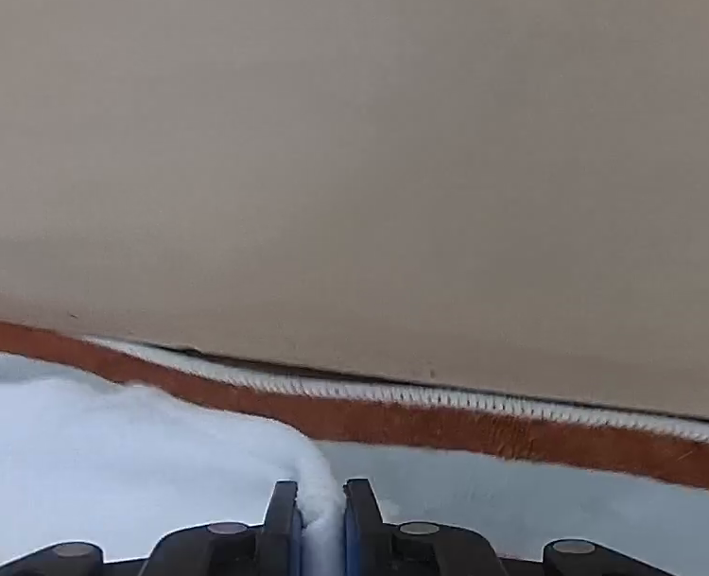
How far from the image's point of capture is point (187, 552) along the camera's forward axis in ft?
0.288

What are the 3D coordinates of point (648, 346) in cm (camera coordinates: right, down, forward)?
(9.2, 1.7, 20.9)

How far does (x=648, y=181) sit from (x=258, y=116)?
0.370 feet

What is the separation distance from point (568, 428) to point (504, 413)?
2.3 centimetres

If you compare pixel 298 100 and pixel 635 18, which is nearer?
pixel 635 18

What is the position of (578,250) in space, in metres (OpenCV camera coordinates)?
(0.064, -0.011, 0.196)

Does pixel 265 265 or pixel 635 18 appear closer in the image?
pixel 635 18

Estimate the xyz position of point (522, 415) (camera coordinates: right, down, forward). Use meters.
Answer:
(0.057, 0.043, 0.234)

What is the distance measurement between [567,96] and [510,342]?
91 mm

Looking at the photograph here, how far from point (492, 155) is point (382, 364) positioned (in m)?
0.101

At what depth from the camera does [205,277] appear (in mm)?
261

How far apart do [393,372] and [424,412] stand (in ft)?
0.084

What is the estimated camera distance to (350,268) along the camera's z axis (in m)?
0.233

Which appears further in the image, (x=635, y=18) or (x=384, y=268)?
(x=384, y=268)

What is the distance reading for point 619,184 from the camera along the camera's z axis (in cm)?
17.7

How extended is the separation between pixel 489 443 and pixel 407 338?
0.046 meters

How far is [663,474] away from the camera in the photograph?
20.6 centimetres

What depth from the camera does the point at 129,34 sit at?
0.200 m

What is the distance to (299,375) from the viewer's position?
0.262m

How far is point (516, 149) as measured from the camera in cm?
18.2

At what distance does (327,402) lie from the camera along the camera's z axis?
9.83 inches
